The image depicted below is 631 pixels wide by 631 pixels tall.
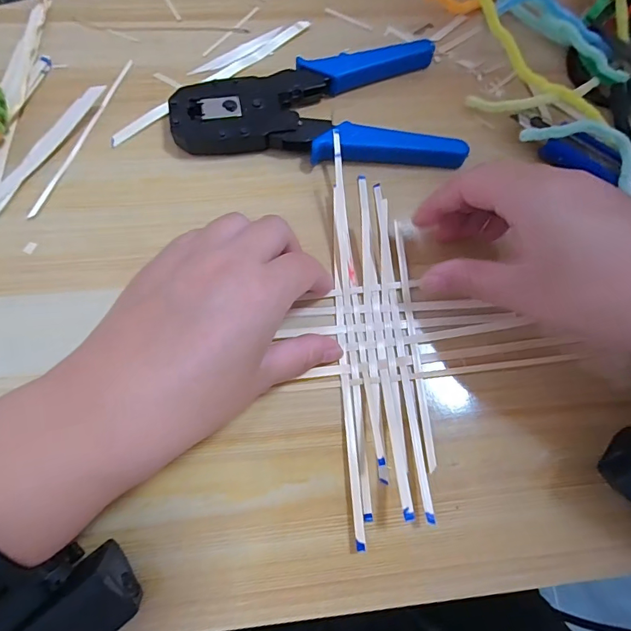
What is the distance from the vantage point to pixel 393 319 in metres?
0.25

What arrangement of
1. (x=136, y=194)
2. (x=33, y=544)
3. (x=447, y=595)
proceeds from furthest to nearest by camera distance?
(x=136, y=194)
(x=447, y=595)
(x=33, y=544)

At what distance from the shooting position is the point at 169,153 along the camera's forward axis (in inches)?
11.21

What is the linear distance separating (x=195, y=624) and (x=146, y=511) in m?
0.06

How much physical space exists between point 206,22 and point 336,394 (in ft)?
0.99

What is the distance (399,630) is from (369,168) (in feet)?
0.98

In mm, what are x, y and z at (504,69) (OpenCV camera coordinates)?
(144, -187, 316)

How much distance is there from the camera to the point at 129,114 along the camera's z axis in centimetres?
29.3

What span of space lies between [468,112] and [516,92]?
0.04m

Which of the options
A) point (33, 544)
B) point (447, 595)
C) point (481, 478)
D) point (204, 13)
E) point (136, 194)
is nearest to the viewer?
point (33, 544)

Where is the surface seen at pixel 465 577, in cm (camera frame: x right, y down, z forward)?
(7.6, 13.2, 21.0)

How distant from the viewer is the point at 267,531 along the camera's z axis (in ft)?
0.70

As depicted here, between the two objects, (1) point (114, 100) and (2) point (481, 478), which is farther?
(1) point (114, 100)

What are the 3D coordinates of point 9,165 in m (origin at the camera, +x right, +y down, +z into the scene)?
(-0.201, -0.098, 0.273)

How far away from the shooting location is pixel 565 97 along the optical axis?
11.43 inches

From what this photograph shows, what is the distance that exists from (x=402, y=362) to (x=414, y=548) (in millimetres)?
97

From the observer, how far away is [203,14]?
325mm

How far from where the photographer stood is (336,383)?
238 millimetres

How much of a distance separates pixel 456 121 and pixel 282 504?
11.41 inches

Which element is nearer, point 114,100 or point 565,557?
point 565,557

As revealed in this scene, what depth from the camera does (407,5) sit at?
0.34 m

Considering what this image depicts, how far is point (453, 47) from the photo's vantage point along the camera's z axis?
12.79 inches
